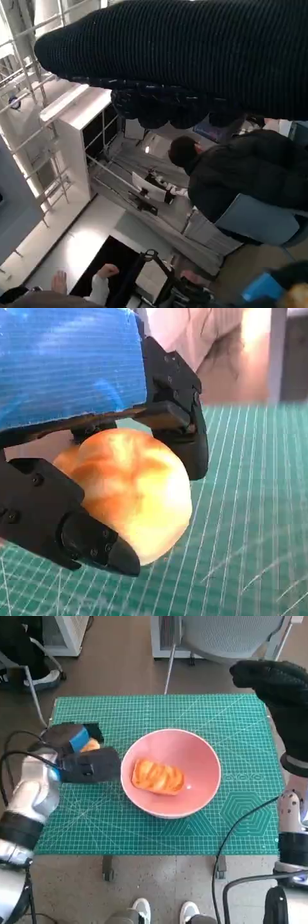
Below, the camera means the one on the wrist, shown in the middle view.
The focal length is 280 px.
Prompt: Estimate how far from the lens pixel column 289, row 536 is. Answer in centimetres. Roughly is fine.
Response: Maybe 19 cm.

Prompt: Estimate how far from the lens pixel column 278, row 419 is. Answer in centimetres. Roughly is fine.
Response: Maybe 30 cm.

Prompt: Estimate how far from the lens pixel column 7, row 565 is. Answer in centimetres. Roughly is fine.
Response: Maybe 21 cm.

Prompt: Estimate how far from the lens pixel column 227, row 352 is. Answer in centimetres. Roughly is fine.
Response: Maybe 235 cm.

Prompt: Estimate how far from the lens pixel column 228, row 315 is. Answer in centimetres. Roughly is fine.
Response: Maybe 230 cm.

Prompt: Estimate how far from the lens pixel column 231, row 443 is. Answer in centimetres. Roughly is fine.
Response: Maybe 28 cm.

